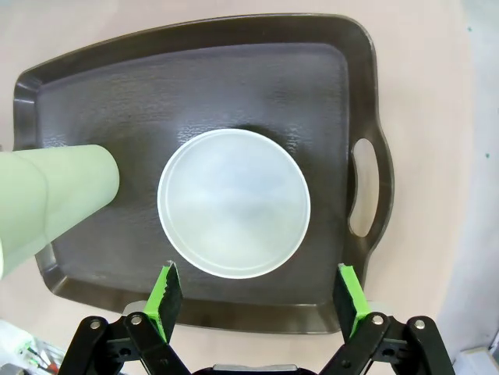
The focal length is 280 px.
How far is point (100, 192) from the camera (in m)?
0.237
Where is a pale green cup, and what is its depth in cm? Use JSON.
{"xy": [51, 204], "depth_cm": 16.6}
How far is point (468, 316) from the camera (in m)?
1.196
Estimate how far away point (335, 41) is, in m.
0.209
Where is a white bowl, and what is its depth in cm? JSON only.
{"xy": [235, 202], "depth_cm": 24.8}
